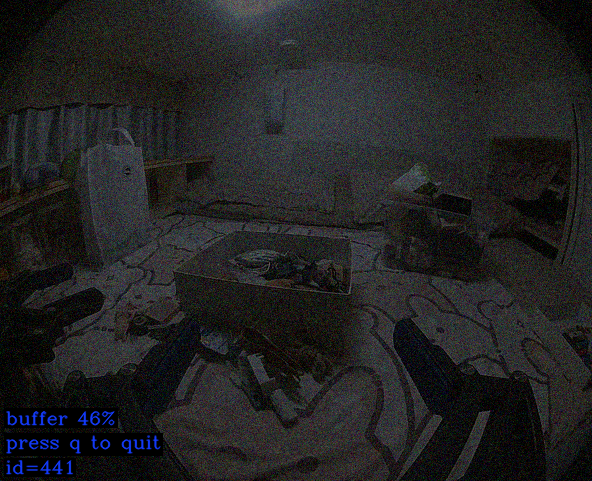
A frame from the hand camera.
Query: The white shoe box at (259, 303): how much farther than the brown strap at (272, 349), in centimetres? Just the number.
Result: 5.7
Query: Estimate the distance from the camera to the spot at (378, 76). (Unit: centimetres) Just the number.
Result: 105.2
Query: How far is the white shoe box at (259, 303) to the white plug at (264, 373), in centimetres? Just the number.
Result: 11.5
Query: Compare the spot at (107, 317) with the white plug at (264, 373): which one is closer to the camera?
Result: white plug at (264, 373)
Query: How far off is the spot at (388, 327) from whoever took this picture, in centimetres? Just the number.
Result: 40.7
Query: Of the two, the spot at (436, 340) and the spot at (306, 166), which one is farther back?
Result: spot at (306, 166)
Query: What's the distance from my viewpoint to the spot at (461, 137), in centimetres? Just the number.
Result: 109.9
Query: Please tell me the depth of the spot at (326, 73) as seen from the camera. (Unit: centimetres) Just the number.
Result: 110.2
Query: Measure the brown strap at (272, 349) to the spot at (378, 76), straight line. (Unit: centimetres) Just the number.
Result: 156.6
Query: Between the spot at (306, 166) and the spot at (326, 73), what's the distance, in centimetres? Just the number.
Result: 65.3
